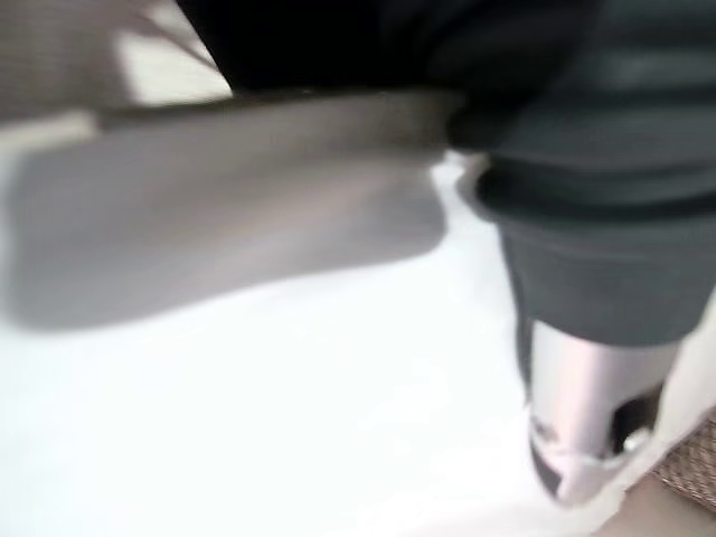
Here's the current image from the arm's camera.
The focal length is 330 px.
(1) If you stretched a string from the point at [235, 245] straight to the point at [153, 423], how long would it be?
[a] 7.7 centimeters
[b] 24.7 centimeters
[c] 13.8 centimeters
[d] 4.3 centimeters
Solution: a
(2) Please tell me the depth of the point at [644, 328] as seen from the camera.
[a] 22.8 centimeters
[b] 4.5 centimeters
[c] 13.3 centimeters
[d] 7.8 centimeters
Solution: c
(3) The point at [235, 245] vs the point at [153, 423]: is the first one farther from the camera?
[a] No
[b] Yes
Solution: a
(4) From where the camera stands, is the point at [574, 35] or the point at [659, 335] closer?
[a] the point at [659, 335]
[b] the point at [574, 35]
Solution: b
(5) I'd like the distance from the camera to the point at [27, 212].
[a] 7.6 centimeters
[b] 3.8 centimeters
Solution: a
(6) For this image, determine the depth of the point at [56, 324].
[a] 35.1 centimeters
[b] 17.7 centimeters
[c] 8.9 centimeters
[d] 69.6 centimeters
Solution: c
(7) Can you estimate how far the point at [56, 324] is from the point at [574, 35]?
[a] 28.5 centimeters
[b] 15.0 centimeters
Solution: b
